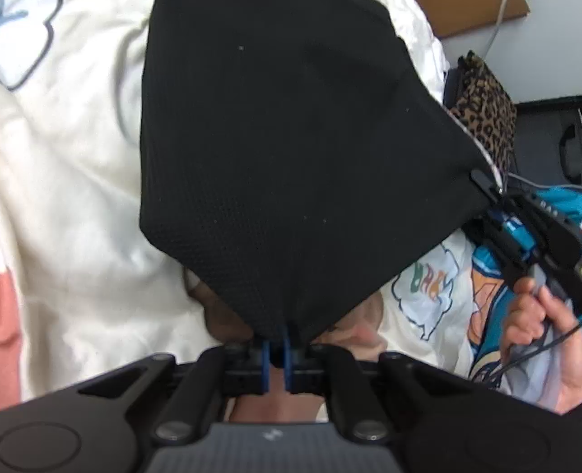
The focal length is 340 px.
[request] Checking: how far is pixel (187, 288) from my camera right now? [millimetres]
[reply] 180 mm
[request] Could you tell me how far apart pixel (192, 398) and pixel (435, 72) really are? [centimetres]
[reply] 53.8 cm
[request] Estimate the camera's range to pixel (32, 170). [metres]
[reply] 0.123 m
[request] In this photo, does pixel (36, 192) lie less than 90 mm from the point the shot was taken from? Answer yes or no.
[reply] no
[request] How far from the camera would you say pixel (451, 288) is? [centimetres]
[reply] 46.2 cm
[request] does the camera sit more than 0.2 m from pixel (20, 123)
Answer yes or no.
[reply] no
